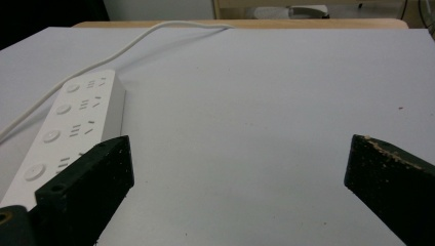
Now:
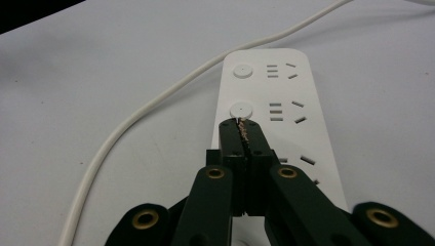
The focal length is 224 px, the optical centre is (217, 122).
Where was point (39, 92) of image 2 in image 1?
out of view
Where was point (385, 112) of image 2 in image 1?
[168, 92]
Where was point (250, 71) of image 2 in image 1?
[77, 87]
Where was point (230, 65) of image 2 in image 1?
[66, 86]
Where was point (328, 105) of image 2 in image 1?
[138, 97]
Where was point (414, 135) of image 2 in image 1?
[178, 100]
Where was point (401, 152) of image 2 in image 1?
[168, 110]
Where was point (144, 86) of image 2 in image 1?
[15, 117]
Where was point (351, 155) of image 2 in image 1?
[141, 119]
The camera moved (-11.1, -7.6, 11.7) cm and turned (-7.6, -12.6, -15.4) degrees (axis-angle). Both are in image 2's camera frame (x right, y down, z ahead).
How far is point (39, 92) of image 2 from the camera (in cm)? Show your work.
Match in image 1: out of view, so can't triangulate
Depth by eye ≈ 23.5 cm
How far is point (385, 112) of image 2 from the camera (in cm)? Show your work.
Match in image 1: (168, 92)
Lens distortion: small
Corrected for the turn = (168, 92) rotated by (7.6, 12.6, 15.4) degrees = (231, 57)
Shift in x = 231 - 385 = -154 px
Pixels from centre = 231 - 217 = 14 px
Depth = (focal length · move right - pixels from centre · move ahead) / shift = (224 · (-11.1) - 14 · 11.7) / (-154) = (-2486.4 - 163.8) / (-154) = -2650.2 / (-154) = 17.2 cm
